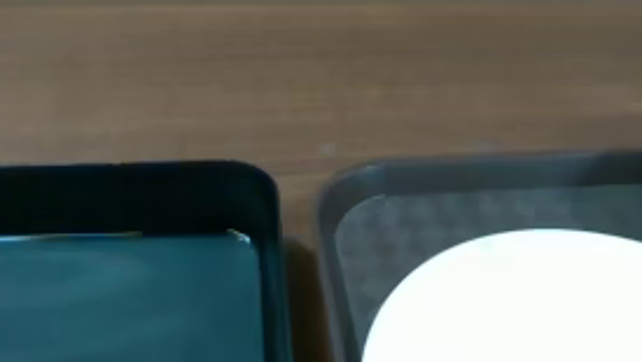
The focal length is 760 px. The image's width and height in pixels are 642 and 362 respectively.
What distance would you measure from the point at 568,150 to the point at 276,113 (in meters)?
0.170

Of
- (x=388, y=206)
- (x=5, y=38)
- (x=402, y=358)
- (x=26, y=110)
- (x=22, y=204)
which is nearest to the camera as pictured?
(x=402, y=358)

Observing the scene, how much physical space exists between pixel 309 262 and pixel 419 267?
51 millimetres

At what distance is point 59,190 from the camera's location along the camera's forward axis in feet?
1.144

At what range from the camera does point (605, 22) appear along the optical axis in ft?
1.918

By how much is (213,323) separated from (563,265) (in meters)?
0.154

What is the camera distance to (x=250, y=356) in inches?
12.25

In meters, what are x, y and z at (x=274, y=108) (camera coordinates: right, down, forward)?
(-0.030, -0.046, 0.469)

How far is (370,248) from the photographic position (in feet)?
1.204

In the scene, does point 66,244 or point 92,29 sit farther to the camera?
point 92,29

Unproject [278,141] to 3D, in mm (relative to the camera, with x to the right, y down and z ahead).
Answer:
(-25, -24, 440)

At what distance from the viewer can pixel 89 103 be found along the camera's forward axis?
465 mm

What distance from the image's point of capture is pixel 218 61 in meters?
0.516

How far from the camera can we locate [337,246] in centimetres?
36.8

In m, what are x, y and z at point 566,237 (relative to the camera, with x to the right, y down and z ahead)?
(0.108, 0.024, 0.346)

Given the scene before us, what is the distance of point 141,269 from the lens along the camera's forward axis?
13.70 inches

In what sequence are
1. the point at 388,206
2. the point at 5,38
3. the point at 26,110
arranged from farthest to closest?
1. the point at 5,38
2. the point at 26,110
3. the point at 388,206

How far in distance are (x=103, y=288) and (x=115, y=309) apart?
1.5cm

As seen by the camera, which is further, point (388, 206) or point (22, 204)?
point (388, 206)

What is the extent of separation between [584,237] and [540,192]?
0.061 metres

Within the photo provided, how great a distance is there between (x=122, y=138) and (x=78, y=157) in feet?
0.094

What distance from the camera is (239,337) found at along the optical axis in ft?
1.045

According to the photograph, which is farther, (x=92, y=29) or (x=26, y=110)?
(x=92, y=29)
